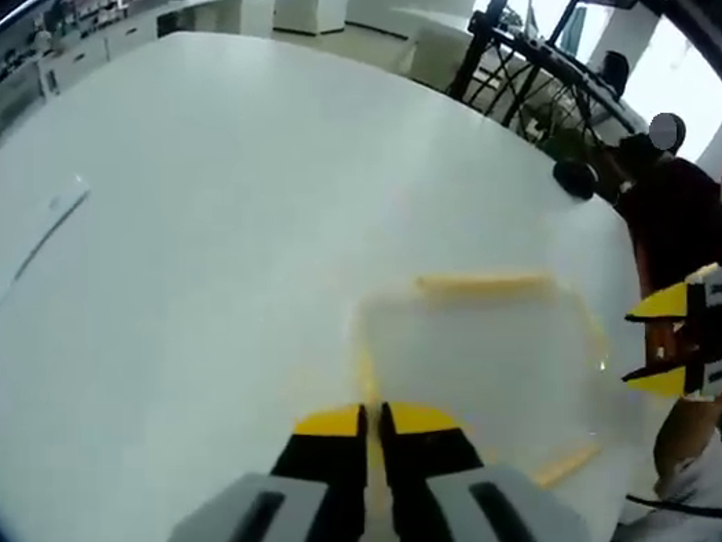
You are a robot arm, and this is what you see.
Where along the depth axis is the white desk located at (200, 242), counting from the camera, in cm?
17.2

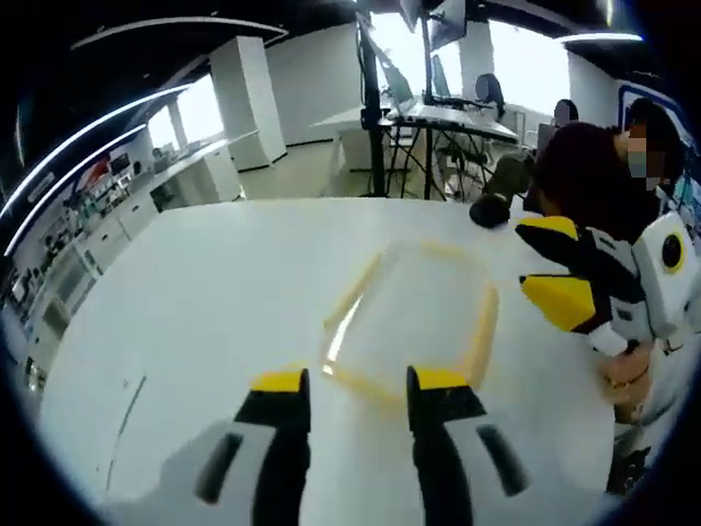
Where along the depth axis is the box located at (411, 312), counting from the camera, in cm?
23.3

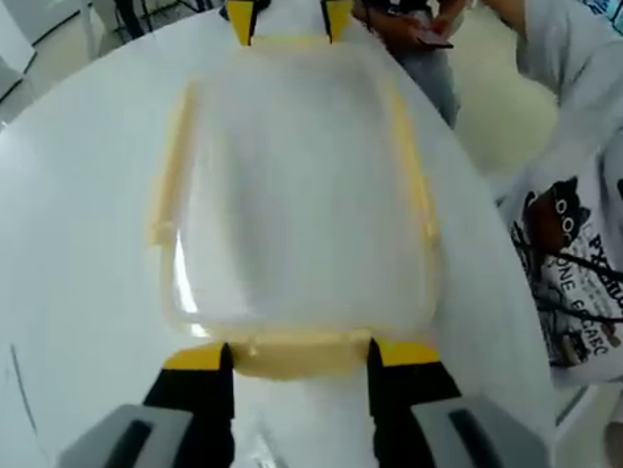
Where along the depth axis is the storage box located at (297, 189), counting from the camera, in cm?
20.0

